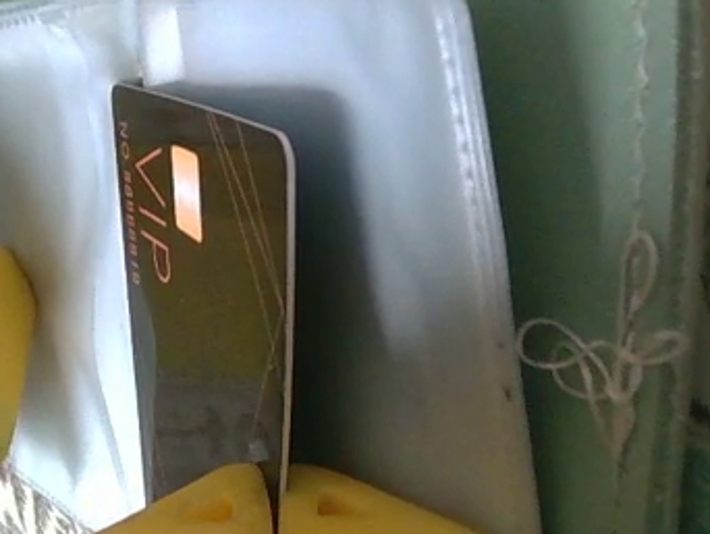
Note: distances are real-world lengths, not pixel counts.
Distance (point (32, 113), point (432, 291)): 9cm
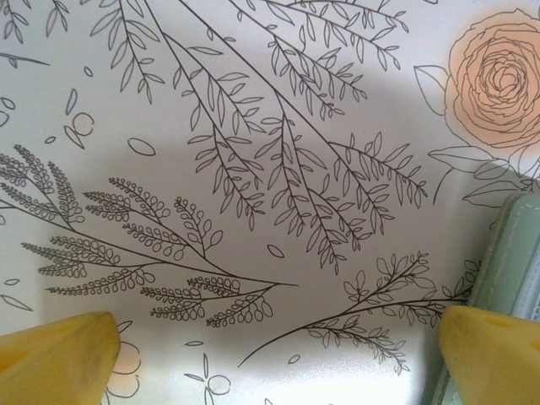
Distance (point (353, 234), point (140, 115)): 7cm
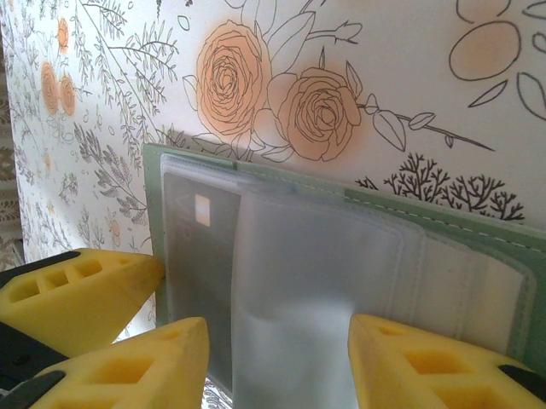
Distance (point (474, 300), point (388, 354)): 2cm
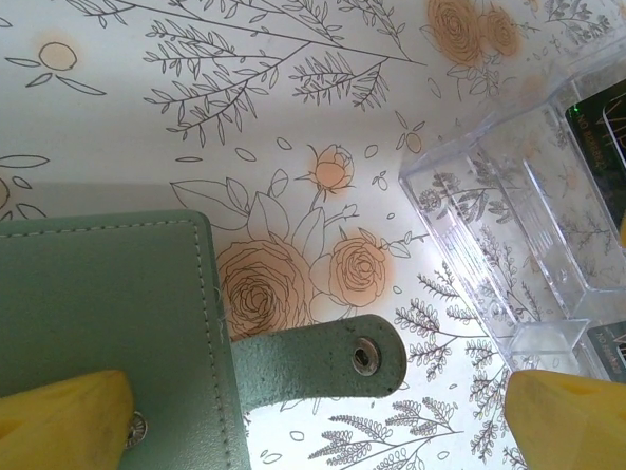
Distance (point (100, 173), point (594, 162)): 18cm
